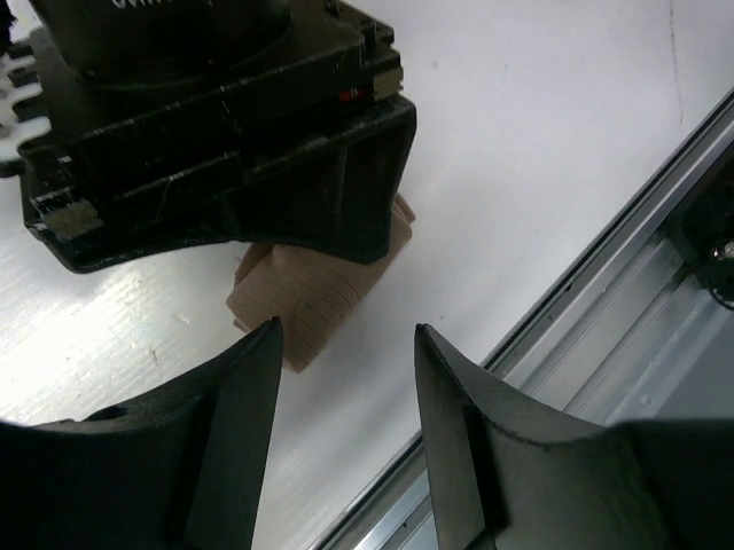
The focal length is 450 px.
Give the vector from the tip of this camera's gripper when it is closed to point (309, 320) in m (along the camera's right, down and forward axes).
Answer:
(-0.018, 0.000, 0.039)

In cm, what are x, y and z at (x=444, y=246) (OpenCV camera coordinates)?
(4.2, -1.7, 24.1)

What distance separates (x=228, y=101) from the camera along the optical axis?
0.10m

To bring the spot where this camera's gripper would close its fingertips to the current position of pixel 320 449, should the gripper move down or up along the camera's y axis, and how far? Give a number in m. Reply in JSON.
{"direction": "down", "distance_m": 0.065}

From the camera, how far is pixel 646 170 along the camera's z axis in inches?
11.18

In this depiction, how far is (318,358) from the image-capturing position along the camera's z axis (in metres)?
0.22

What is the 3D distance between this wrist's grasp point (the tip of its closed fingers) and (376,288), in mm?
81

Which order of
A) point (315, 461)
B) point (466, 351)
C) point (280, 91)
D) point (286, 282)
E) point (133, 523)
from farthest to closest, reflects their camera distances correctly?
1. point (466, 351)
2. point (315, 461)
3. point (286, 282)
4. point (280, 91)
5. point (133, 523)

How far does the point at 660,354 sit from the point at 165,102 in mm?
299

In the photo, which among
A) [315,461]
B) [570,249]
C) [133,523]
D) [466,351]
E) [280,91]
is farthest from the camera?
[570,249]

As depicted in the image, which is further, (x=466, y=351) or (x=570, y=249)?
(x=570, y=249)

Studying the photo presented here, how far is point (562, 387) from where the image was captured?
254mm

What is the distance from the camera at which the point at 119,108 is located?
0.305 feet

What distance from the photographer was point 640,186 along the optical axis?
0.28 m

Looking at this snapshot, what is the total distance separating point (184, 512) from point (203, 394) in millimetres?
20

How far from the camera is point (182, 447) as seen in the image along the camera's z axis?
0.232 ft

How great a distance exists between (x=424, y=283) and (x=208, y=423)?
168mm

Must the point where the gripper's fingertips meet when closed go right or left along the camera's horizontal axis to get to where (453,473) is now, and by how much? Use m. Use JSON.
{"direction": "right", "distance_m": 0.023}

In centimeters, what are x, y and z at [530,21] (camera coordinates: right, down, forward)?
(9.9, -15.4, 26.6)

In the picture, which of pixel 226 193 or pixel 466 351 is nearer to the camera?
pixel 226 193

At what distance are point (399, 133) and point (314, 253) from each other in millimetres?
70

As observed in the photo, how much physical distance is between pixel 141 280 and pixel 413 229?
0.13 meters

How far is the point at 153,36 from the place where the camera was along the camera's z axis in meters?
0.09

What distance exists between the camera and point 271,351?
13.2 centimetres

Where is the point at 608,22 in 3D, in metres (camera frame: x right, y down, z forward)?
(0.155, -0.163, 0.283)

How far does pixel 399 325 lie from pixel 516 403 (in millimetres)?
149

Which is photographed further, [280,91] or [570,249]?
[570,249]
